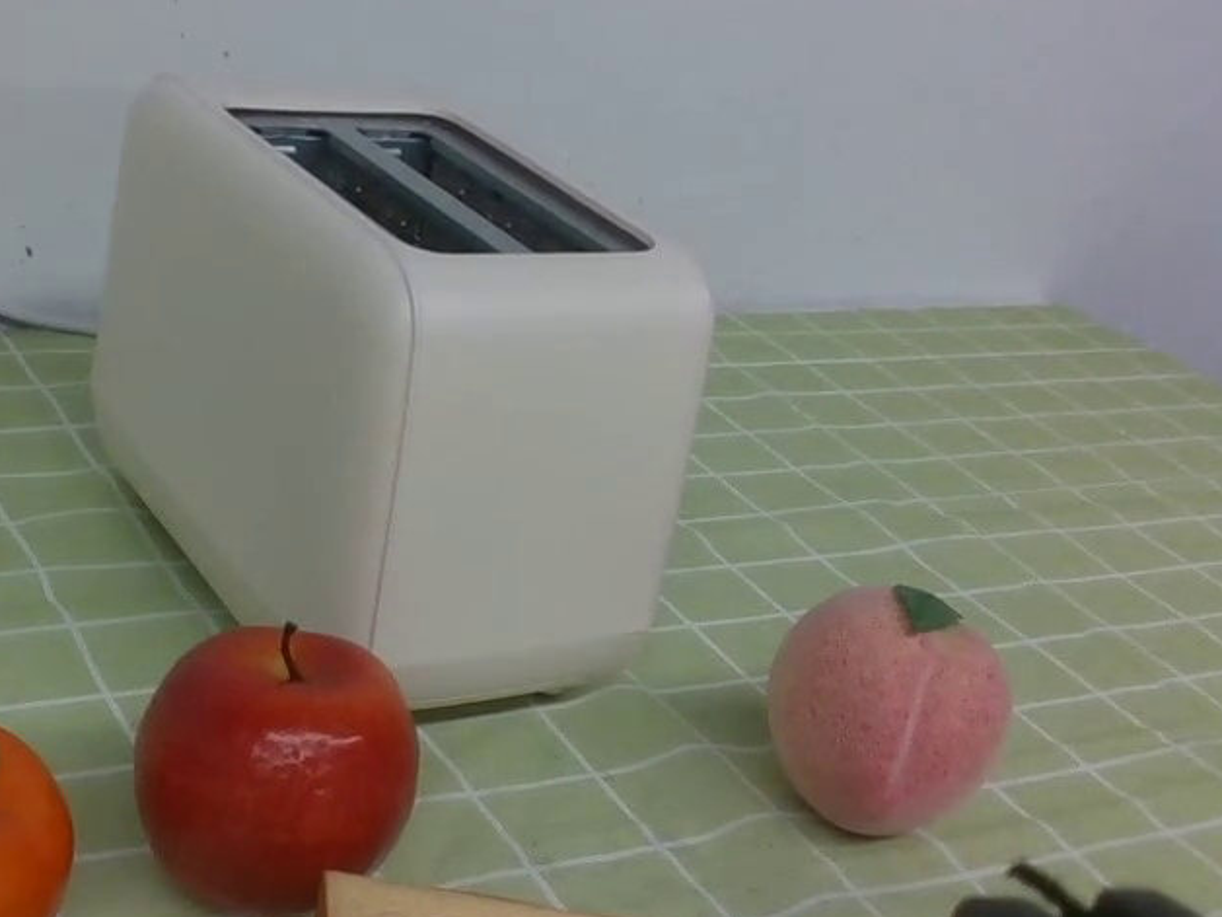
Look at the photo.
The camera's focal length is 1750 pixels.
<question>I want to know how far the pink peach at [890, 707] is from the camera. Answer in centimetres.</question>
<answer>53.8 centimetres</answer>
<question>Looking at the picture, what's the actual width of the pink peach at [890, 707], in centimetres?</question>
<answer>7.5 centimetres</answer>
